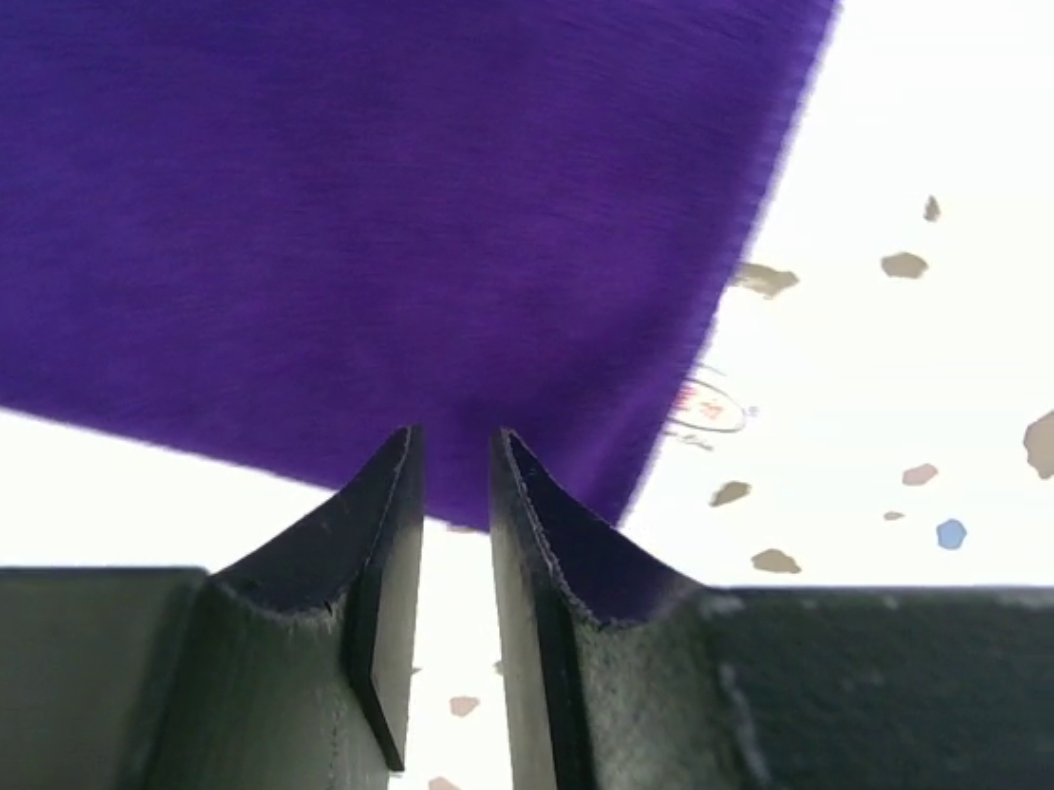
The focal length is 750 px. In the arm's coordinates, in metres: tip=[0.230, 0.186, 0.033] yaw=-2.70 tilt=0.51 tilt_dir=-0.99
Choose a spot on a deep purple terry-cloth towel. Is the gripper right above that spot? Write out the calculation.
Deep purple terry-cloth towel: pixel (245, 175)
Where the gripper would land: (463, 398)
Error right in the picture: about -0.044 m
Error up in the picture: about 0.050 m
Picture right, in the arm's axes = (cos(yaw), sin(yaw)) = (cos(-2.70), sin(-2.70)) = (-0.904, -0.427)
Picture up, in the arm's axes = (-sin(yaw), cos(yaw)) = (0.427, -0.904)
Move = error right * picture right + error up * picture up = -0.044 * (-0.904, -0.427) + 0.050 * (0.427, -0.904) = (0.061, -0.026) m
New position = tip + move = (0.230, 0.186) + (0.061, -0.026) = (0.291, 0.160) m
Length of the move = sqrt(0.061^2 + (-0.026)^2) = 0.066 m
Lined up (within 0.02 m)? 0.066 >= 0.02, so no
